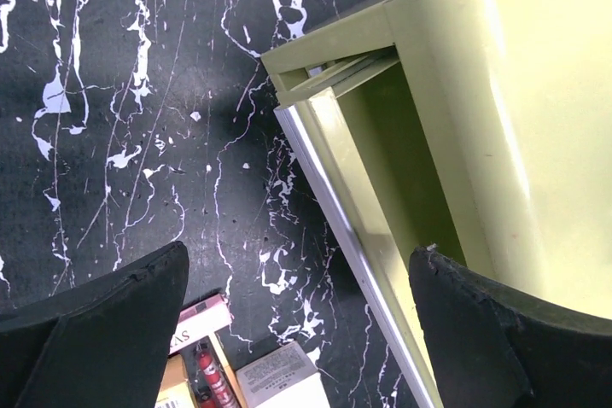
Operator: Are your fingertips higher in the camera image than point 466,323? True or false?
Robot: True.
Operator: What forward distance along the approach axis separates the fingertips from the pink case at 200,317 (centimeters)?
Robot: 2.8 centimeters or so.
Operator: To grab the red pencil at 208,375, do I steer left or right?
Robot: From what I can see, left.
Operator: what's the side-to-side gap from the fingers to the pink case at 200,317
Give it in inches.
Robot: That's 2.9 inches to the left.
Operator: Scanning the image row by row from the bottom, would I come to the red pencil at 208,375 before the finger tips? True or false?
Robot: True.
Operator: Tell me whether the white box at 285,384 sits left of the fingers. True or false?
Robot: True.
